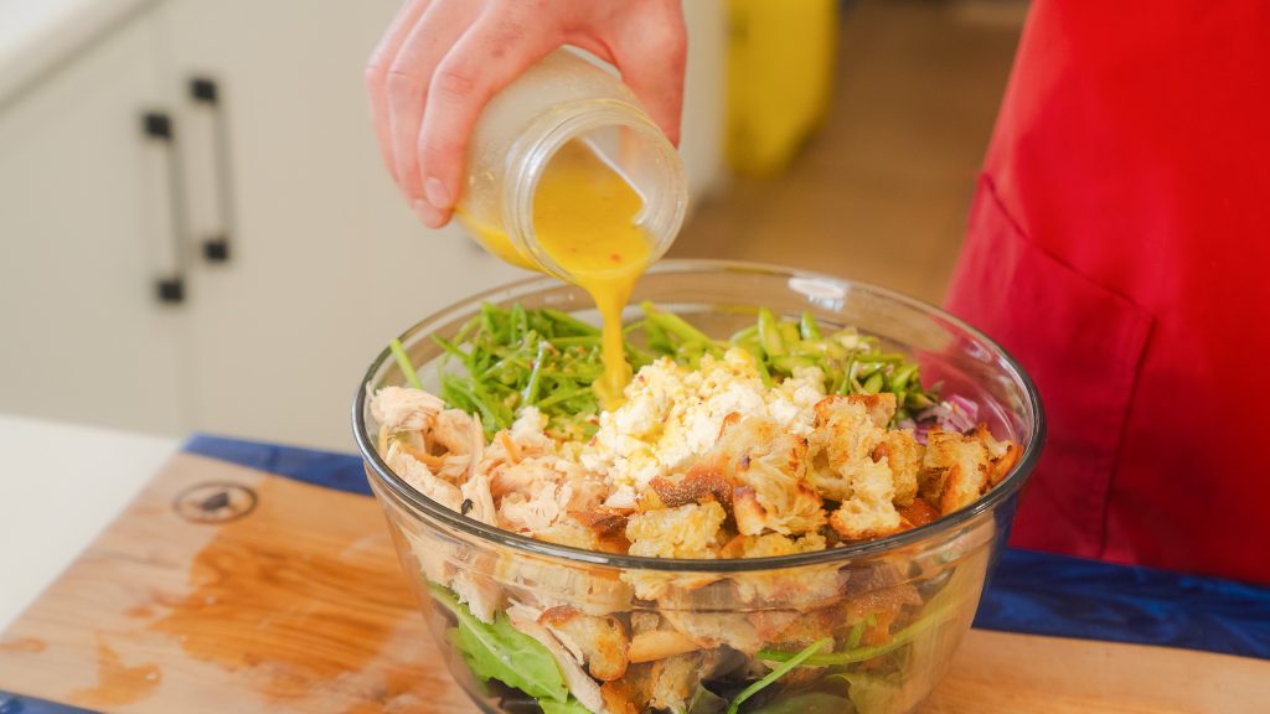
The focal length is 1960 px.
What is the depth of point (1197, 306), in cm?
89.1
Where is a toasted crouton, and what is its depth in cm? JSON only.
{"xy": [755, 477], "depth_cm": 67.5}
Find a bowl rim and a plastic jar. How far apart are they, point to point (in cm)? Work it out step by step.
Bowl rim: pixel (688, 563), depth ≈ 63.6 cm
Plastic jar: pixel (550, 129), depth ≈ 76.9 cm
Difference in the image plane ≈ 16.5 cm
Depth difference = 76.9 - 63.6 = 13.3 cm
Total distance = sqrt(difference in the image plane^2 + depth difference^2) = sqrt(16.5^2 + 13.3^2) = 21.2 cm
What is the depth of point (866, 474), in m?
0.68
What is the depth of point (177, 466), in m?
0.93
